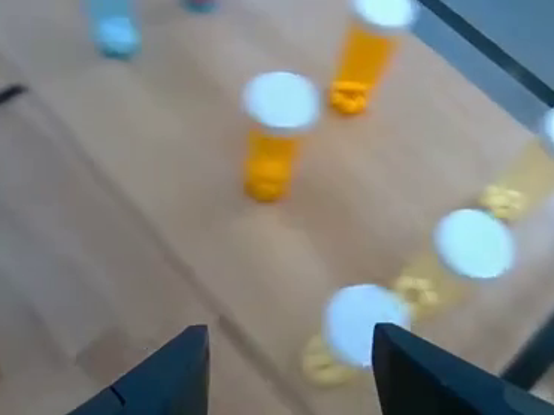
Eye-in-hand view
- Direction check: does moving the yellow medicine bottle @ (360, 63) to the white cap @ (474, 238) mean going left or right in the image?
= right
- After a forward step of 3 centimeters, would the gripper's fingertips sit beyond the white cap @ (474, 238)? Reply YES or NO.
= NO
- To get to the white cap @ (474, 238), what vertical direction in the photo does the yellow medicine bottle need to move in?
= down
